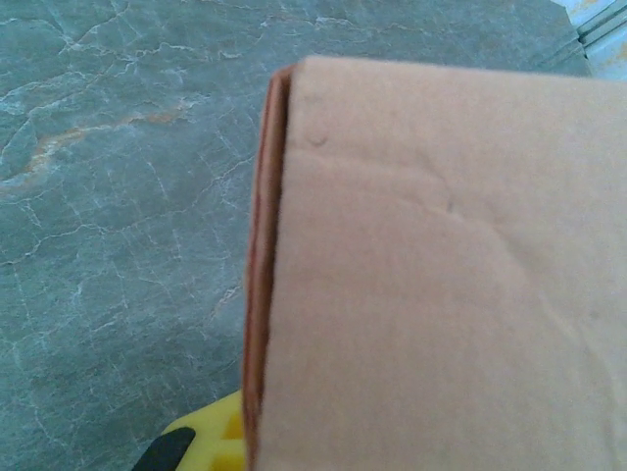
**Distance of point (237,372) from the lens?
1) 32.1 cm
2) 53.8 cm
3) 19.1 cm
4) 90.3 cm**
3

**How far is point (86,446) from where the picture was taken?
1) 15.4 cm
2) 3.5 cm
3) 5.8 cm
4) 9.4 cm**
1

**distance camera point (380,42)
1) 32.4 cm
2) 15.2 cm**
1

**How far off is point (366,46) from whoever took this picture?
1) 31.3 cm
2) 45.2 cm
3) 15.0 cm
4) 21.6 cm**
1

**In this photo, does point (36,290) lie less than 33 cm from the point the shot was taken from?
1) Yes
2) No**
1

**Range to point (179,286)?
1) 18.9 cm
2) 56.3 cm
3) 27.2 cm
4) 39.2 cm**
1

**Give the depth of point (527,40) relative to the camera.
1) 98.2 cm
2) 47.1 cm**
2

